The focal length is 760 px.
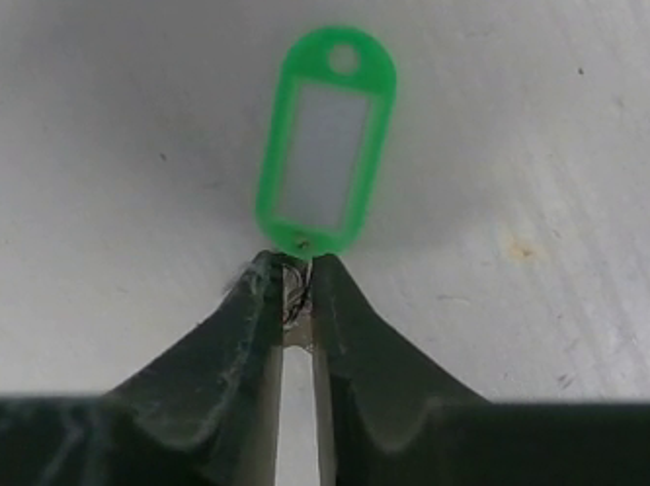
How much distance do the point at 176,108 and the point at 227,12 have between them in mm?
22

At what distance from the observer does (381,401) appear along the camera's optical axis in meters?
0.081

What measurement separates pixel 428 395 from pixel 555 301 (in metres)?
0.084

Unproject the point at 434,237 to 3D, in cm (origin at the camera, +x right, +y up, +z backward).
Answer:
(2.2, 0.1, -15.6)

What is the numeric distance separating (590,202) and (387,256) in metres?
0.042

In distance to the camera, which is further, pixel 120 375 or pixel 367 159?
pixel 120 375

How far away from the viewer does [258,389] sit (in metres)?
0.088

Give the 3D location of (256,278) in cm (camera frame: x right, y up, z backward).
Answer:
(-1.2, -0.6, -13.1)

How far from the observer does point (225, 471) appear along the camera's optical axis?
0.167 ft

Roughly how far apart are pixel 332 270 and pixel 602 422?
0.329 ft

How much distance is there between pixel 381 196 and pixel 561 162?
3.5 cm

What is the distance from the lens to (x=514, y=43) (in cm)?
13.4

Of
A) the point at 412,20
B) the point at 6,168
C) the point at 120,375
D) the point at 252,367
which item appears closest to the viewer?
the point at 252,367

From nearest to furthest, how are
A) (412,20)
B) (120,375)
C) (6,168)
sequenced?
(412,20), (6,168), (120,375)

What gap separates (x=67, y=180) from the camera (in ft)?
0.524

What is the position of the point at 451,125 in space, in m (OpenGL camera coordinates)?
(0.024, 0.022, -0.143)

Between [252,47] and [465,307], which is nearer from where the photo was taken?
[252,47]

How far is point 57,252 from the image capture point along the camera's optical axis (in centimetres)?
17.0

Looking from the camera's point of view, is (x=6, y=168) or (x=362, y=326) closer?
(x=362, y=326)

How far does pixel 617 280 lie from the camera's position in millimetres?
156

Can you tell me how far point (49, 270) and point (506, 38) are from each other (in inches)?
4.39

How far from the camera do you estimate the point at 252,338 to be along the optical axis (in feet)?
0.332

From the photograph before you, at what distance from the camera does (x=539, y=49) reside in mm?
134
